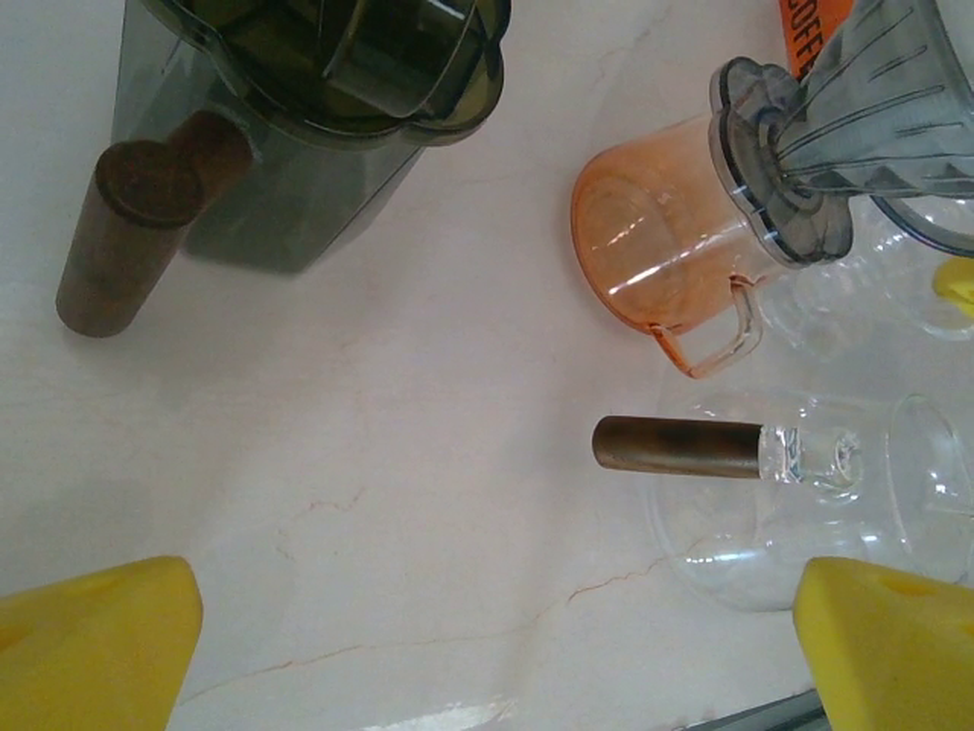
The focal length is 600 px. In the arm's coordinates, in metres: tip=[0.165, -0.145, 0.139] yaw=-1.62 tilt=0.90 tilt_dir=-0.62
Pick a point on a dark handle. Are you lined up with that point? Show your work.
Dark handle: at (627, 442)
Going straight down, the gripper lands at: (280, 559)
Error right in the picture ≈ 0.117 m
Error up in the picture ≈ 0.041 m
Picture right, in the arm's axes = (cos(yaw), sin(yaw)) = (cos(-1.62), sin(-1.62)) = (-0.049, -0.999)
Picture up, in the arm's axes = (-sin(yaw), cos(yaw)) = (0.999, -0.049)
Move = error right × picture right + error up × picture up = 0.117 × (-0.049, -0.999) + 0.041 × (0.999, -0.049) = (0.035, -0.119) m
New position = tip + move = (0.165, -0.145) + (0.035, -0.119) = (0.200, -0.264) m
Distance to move = √(0.035² + (-0.119)²) = 0.124 m
Lined up (within 0.02 m)? 0.124 ≥ 0.02, so no
